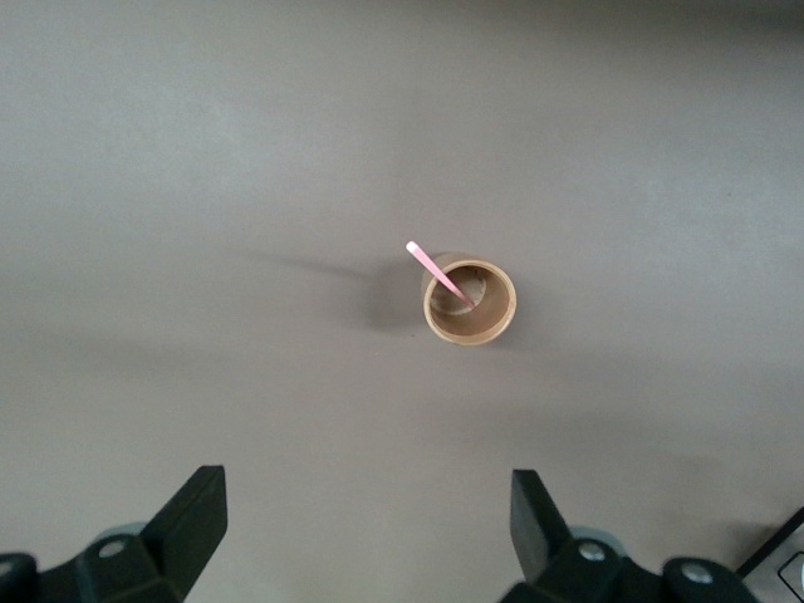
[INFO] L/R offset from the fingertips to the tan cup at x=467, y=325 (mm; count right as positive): 79
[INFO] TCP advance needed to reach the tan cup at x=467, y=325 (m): 0.34
